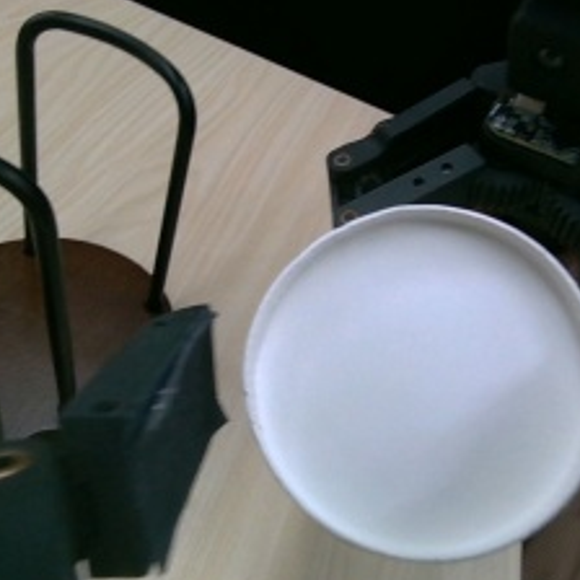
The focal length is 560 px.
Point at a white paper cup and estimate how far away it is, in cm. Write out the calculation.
Pixel: (428, 374)
Endpoints: (301, 255), (555, 510)
Span in the image = sqrt((555 - 301)^2 + (510 - 255)^2) = 360 px
Actual span: about 5.2 cm
Depth = focal length * actual span / span in the image = 560 * 5.2 / 360 = 8.1 cm
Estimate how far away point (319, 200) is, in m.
0.387
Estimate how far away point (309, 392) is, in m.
0.085
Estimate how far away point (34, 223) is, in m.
0.150
